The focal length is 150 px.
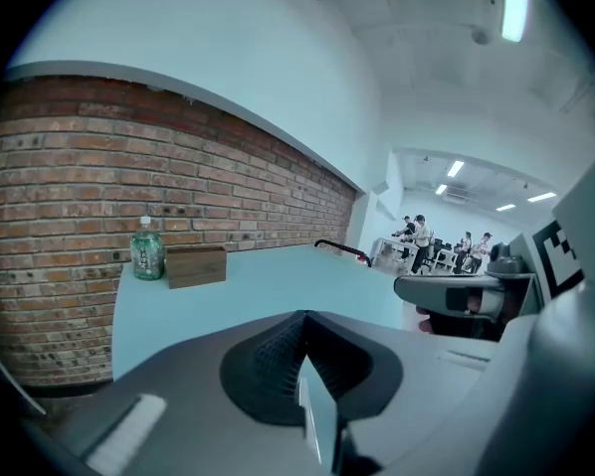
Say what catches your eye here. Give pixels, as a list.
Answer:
- bottle (145, 249)
- brick wall (106, 172)

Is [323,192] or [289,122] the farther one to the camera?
[323,192]

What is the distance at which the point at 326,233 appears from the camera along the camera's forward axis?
1.496 meters

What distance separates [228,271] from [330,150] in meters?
0.990

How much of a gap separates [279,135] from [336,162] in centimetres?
53.8

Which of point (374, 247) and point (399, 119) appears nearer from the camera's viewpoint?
point (399, 119)

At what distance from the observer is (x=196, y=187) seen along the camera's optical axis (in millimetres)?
551

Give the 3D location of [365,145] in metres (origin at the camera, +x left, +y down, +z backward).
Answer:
(-0.731, -1.005, -1.383)

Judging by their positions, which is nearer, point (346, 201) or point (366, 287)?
point (366, 287)

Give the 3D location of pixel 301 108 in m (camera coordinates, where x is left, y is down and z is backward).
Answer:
(-0.019, -0.699, -0.661)

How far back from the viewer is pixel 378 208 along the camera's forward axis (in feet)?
9.324

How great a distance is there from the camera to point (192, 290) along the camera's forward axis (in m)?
0.396

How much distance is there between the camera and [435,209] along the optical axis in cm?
429.4

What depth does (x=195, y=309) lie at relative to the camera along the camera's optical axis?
332 millimetres

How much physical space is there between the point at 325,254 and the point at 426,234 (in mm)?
3758

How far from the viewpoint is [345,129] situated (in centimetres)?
102.5

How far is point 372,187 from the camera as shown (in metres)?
1.713

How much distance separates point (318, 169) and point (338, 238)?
909 millimetres
